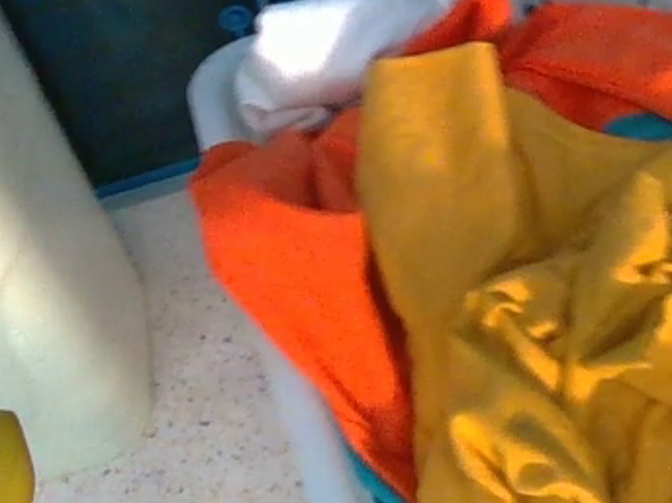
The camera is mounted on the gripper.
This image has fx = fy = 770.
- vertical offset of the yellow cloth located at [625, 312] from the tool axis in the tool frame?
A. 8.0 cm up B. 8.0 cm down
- B.
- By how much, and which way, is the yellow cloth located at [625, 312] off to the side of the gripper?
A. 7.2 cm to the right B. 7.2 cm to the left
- A.
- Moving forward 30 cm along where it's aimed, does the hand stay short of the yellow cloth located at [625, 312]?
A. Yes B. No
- B.
